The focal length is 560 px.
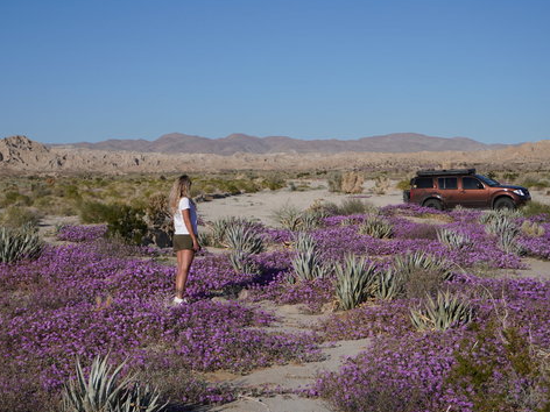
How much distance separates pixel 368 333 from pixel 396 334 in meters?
0.44

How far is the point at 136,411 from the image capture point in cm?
449

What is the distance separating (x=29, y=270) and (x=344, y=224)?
10736 mm

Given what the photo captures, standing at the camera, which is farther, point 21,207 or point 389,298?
point 21,207

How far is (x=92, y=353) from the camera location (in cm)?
662

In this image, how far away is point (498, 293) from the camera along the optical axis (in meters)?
9.23

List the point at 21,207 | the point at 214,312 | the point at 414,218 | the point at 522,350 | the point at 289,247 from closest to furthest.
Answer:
the point at 522,350
the point at 214,312
the point at 289,247
the point at 414,218
the point at 21,207

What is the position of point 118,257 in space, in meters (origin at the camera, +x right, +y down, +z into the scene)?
(-3.63, 1.20, 12.74)

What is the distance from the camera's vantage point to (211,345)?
273 inches

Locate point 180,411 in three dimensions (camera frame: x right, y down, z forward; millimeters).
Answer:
(-885, 1914, 5167)

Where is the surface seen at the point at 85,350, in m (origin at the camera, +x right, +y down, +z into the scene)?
(-2.28, 1.75, 6.63)

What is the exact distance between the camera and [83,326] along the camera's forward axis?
7.30 m

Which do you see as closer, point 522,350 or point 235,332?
point 522,350

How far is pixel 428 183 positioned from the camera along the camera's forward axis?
943 inches

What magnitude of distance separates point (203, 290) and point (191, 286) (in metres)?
0.22

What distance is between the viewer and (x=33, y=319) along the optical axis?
752 cm

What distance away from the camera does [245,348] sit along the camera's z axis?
6919 mm

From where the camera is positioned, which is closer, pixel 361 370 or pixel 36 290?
pixel 361 370

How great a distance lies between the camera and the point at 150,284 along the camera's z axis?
32.0 feet

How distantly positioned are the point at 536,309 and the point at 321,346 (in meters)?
2.95

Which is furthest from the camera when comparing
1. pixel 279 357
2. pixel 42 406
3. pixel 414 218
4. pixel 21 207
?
pixel 21 207

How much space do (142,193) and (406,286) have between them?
3101 centimetres

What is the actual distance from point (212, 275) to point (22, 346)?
14.8 feet
